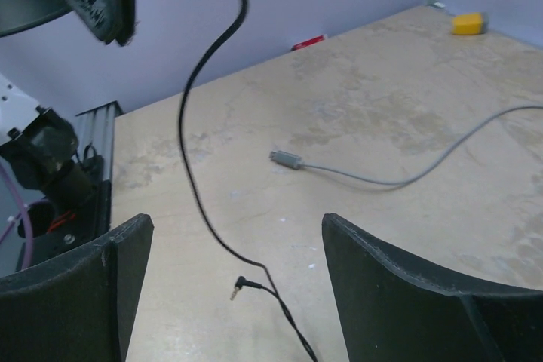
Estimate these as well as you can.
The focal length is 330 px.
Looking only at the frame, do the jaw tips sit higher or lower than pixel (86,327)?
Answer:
higher
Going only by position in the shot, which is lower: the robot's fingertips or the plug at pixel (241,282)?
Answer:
the plug at pixel (241,282)
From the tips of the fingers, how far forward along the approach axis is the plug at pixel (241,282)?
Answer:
5.6 cm
